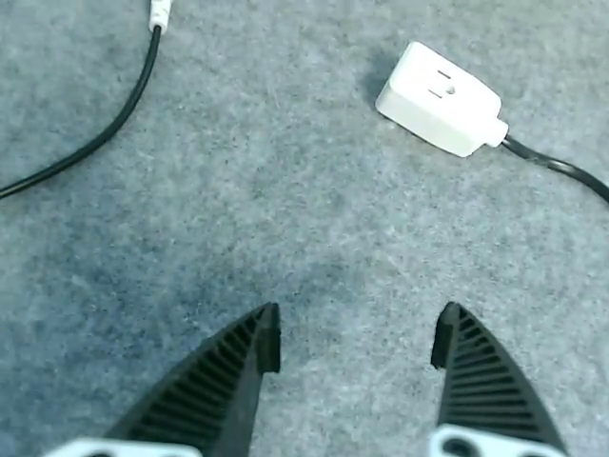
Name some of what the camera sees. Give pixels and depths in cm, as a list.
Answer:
- socket (442, 98): 18.8 cm

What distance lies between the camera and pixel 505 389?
0.307 ft

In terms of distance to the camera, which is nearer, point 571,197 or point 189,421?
point 189,421

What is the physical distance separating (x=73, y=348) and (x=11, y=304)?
26 mm

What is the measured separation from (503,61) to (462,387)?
0.643 ft

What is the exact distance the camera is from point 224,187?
17.4cm

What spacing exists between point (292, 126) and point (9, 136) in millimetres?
111

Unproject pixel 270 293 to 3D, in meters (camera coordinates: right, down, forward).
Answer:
(-0.016, 0.024, 0.162)

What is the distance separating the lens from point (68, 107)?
173 mm

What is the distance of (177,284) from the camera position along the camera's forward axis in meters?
0.157

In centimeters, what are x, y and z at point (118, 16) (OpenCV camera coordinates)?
(-8.7, -9.5, 19.2)

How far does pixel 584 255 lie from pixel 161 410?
18.9 centimetres

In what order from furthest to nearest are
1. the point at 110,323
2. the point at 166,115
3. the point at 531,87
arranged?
the point at 531,87 → the point at 166,115 → the point at 110,323

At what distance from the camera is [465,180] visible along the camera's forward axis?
0.197 metres

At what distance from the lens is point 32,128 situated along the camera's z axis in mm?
167

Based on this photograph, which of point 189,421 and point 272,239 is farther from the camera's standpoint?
point 272,239

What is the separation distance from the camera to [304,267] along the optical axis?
168mm

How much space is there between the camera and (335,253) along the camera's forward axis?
0.172m
